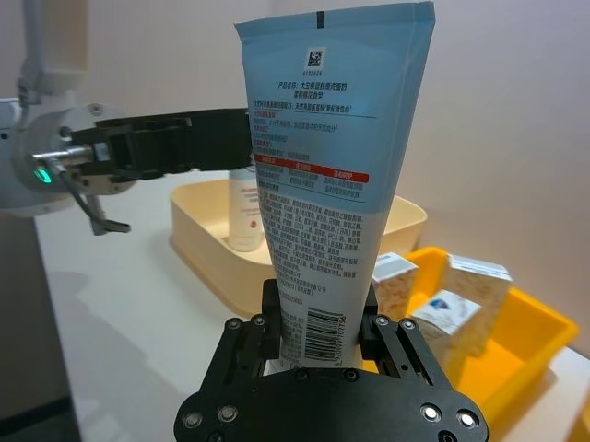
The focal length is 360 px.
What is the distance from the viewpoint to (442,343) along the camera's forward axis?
0.27 meters

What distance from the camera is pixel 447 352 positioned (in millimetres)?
275

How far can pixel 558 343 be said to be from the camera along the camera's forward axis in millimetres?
331

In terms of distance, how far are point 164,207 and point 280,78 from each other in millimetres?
548

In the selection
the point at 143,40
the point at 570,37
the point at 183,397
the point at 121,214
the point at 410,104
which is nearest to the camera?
the point at 410,104

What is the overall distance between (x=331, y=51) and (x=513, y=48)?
44.0 centimetres

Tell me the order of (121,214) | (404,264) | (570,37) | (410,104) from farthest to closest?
(121,214) → (570,37) → (404,264) → (410,104)

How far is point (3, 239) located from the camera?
71.0 centimetres

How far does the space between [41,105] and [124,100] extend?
0.57 meters

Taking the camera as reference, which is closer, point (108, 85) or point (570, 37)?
point (570, 37)

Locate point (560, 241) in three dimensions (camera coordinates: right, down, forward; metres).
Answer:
(0.320, 0.025, 0.436)

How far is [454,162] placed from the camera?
1.729 feet

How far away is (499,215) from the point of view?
1.602 ft

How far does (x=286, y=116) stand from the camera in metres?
0.13

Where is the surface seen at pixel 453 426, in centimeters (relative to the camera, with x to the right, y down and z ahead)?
(4.6, 6.1, 10.6)

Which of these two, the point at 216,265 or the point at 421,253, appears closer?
the point at 216,265

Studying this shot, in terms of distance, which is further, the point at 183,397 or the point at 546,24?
the point at 546,24

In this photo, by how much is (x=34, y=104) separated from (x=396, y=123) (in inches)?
9.67

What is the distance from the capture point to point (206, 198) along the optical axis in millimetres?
567

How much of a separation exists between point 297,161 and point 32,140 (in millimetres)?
203

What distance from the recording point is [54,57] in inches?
8.79

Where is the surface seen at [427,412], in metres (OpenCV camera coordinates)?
(0.040, 0.059, 0.110)

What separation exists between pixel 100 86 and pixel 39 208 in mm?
536
